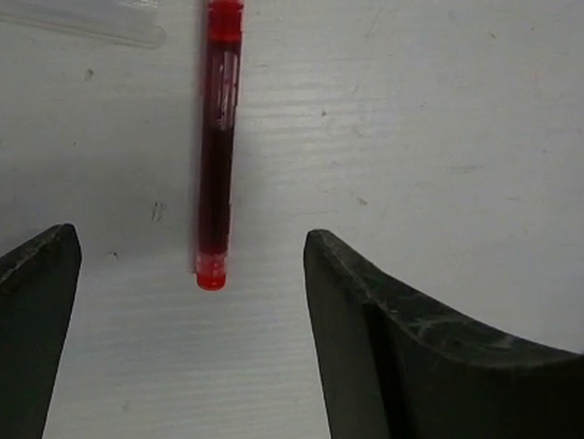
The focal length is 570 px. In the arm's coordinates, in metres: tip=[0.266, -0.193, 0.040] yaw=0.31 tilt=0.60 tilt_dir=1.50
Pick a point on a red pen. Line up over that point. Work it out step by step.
Red pen: at (220, 71)
Going straight down, the gripper lands at: (173, 208)
Offset right in the picture ~ 0.012 m
Offset up in the picture ~ 0.042 m
Picture right, in the arm's axes = (cos(yaw), sin(yaw)) = (cos(0.31), sin(0.31)) = (0.952, 0.305)
Picture up, in the arm's axes = (-sin(yaw), cos(yaw)) = (-0.305, 0.952)
Move = offset right * picture right + offset up * picture up = 0.012 * (0.952, 0.305) + 0.042 * (-0.305, 0.952) = (-0.001, 0.044) m
New position = tip + move = (0.266, -0.193) + (-0.001, 0.044) = (0.265, -0.149) m
Length of the move = sqrt((-0.001)**2 + 0.044**2) = 0.044 m
Lined up to begin with (within 0.02 m)? 0.044 >= 0.02, so no
